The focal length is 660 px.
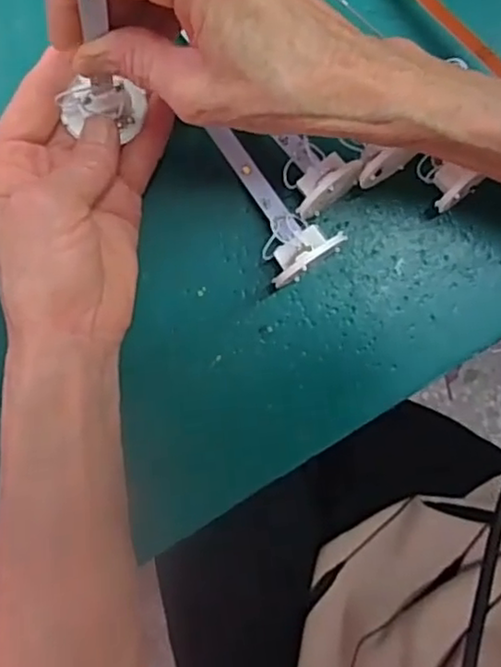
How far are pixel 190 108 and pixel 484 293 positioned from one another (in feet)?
0.575

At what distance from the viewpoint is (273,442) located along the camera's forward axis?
0.318m

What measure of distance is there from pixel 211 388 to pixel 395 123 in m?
0.156

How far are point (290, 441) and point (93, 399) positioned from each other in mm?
92

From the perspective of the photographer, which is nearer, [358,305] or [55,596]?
[55,596]

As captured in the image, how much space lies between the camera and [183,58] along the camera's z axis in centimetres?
21.6

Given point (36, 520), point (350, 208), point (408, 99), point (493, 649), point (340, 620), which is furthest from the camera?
point (340, 620)

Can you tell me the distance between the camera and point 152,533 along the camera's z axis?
317 mm

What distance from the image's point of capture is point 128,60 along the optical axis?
0.230m

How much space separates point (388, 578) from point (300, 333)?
0.634 feet

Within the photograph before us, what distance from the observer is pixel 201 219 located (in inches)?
12.44

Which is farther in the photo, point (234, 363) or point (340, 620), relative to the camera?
point (340, 620)

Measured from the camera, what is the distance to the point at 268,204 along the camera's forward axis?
301mm

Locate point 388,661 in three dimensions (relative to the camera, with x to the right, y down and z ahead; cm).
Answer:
(7.5, 17.1, 39.4)

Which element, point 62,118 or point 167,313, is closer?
point 62,118

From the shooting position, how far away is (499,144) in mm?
229

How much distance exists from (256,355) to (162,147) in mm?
109

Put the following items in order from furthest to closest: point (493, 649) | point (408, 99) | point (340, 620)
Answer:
point (340, 620) → point (493, 649) → point (408, 99)

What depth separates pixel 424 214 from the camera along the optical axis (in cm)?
31.3

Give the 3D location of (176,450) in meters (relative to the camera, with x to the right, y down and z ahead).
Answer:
(-0.033, 0.051, 0.320)

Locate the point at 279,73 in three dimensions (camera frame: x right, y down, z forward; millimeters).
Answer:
(10, -87, 207)

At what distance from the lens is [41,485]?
0.277 m

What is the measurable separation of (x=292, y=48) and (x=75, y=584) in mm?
220
